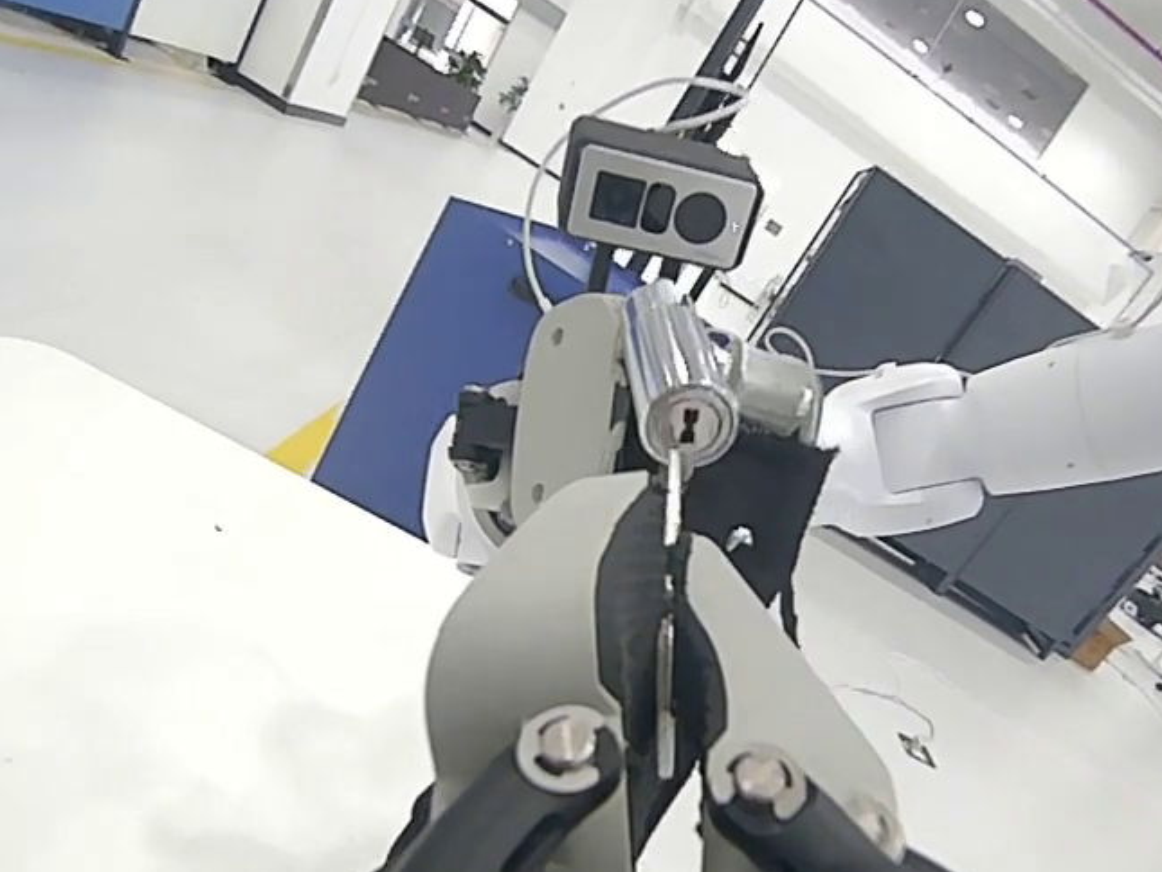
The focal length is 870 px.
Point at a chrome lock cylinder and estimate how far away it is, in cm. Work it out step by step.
Location: (687, 379)
Edge pixels: (632, 392), (717, 364)
Size in the image = sqrt((717 - 632)**2 + (392 - 364)**2) = 89 px
True size ~ 1.8 cm
Depth = focal length * true size / size in the image = 870 * 1.8 / 89 = 17.6 cm
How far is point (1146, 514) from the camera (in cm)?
391.6
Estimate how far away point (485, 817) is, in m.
0.085
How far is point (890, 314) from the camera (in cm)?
386.1
